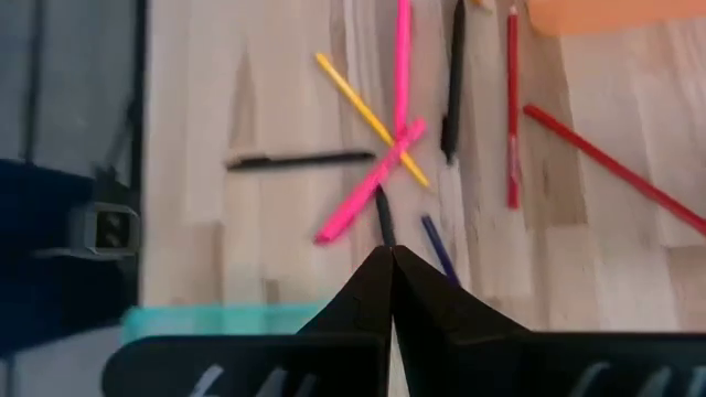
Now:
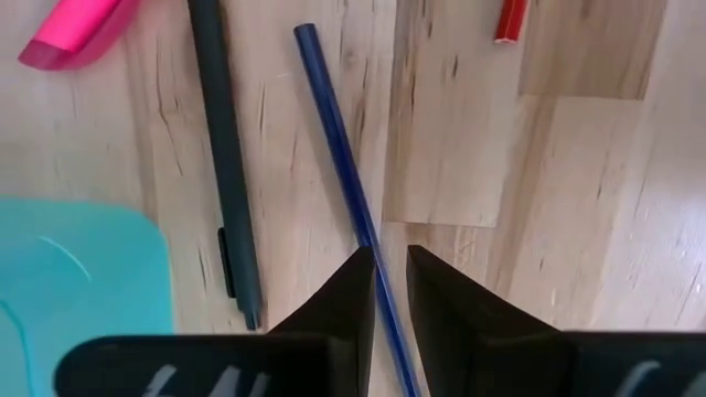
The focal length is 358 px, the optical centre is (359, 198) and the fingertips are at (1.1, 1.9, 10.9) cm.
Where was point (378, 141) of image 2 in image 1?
[464, 261]
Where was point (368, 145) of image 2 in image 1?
[460, 262]
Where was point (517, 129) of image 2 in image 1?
[530, 245]
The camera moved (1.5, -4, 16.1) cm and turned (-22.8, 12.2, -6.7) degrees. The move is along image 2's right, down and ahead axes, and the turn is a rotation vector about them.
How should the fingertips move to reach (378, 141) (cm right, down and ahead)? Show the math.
Same point in image 1: (464, 261)
Lens distortion: small
Corrected for the turn = (464, 261) rotated by (22.8, -12.2, 6.7) degrees = (385, 124)
Shift in y = 124 - 141 = -17 px
Pixels from centre = 124 - 198 = -74 px
Depth = (focal length * move down - pixels from centre * move ahead) / shift = (358 * (-4) - (-74) * 16.1) / (-17) = (-1432 - (-1191.4)) / (-17) = -240.6 / (-17) = 14.2 cm
Right of the camera = (x - centre x) * depth / focal length = (378 - 359) * 14.2 / 358 = 0.8 cm
Down from the camera = (y - centre y) * depth / focal length = (141 - 198) * 14.2 / 358 = -2.3 cm
Offset = (right, down, depth) - fingertips = (0.8, -2.3, 14.2) - (1.1, 1.9, 10.9) = (-0.3, -4.2, 3.3) cm
Between the fingers? no
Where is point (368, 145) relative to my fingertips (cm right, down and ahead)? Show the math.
Same point in image 1: (460, 262)
Lens distortion: small, but there's too little parallax to triangulate reliably
Depth ≈ 13.3 cm
Right of the camera = (x - centre x) * depth / focal length = (368 - 359) * 13.3 / 358 = 0.3 cm
Down from the camera = (y - centre y) * depth / focal length = (145 - 198) * 13.3 / 358 = -2.0 cm
Offset = (right, down, depth) - fingertips = (0.3, -2.0, 13.3) - (1.1, 1.9, 10.9) = (-0.8, -3.9, 2.4) cm
Between the fingers? no
